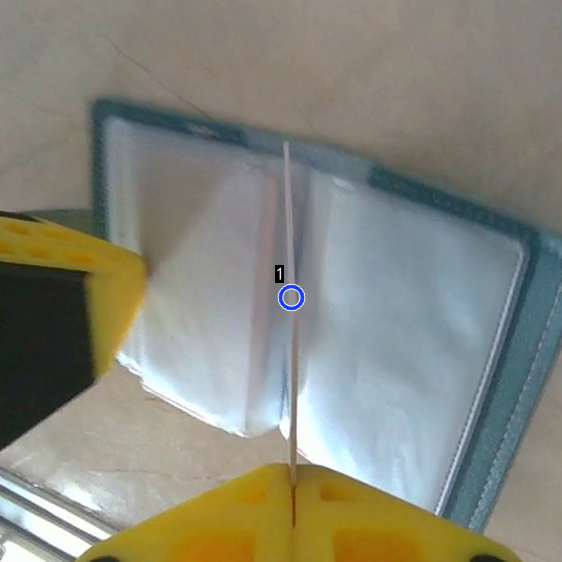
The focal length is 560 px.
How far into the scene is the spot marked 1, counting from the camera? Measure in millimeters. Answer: Roughly 165 millimeters.
